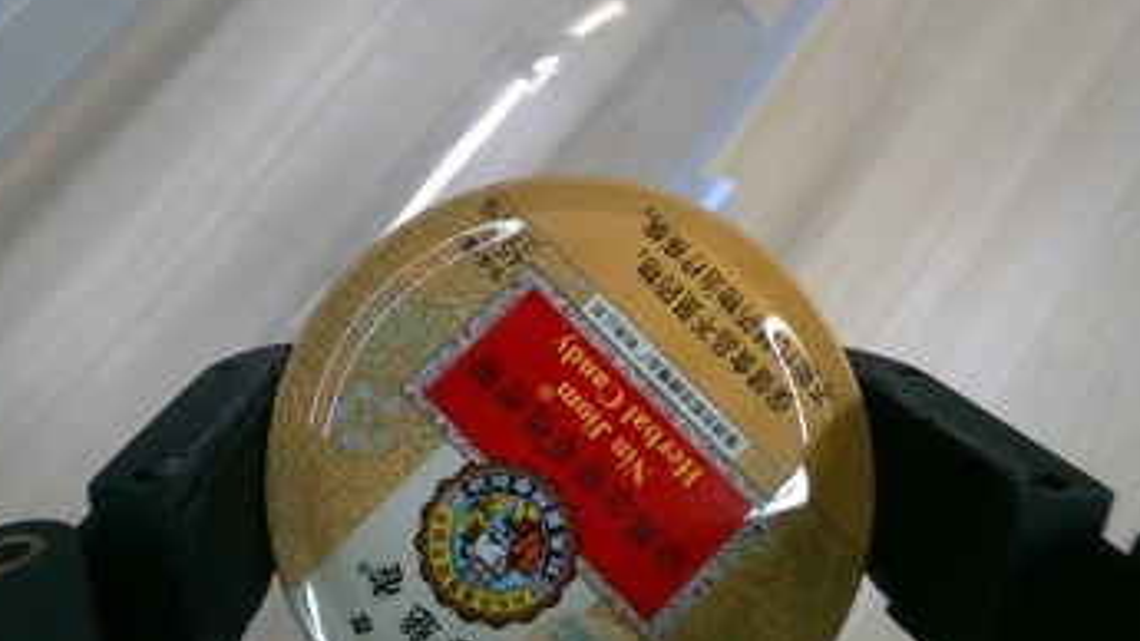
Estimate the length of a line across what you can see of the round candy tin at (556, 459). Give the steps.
Real span ≈ 6.7 cm
Opposite edges: (269, 459), (867, 459)
Span in pixels = 867 − 269 = 598 px
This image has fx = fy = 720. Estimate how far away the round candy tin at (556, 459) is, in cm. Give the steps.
Distance = focal length × real span / span in pixels = 720 × 6.7 / 598 = 8.1 cm
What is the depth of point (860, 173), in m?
0.25
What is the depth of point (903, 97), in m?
0.25
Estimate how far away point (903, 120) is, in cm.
25.2
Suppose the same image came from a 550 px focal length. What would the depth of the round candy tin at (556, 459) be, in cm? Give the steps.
Distance = focal length × real span / span in pixels = 550 × 6.7 / 598 = 6.2 cm
